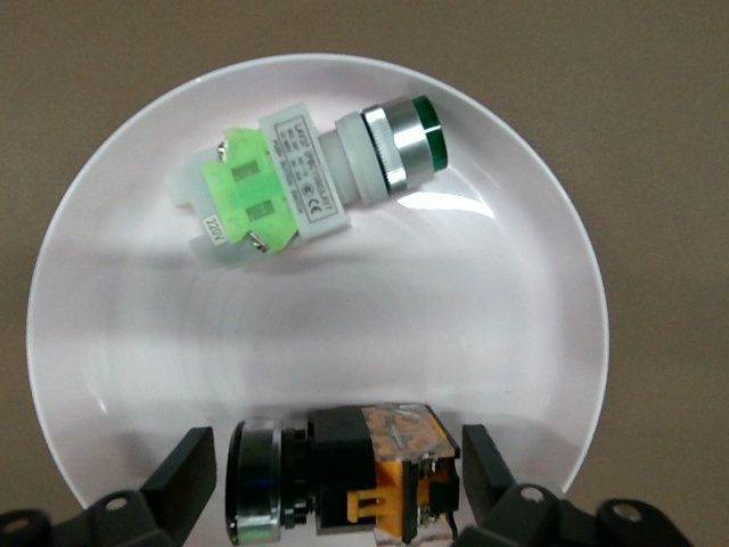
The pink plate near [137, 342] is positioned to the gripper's left.
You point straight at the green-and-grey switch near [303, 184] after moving one centimetre to the left and nine centimetres up.
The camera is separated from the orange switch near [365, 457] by thirteen centimetres.
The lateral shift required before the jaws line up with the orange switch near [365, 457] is one centimetre to the right.
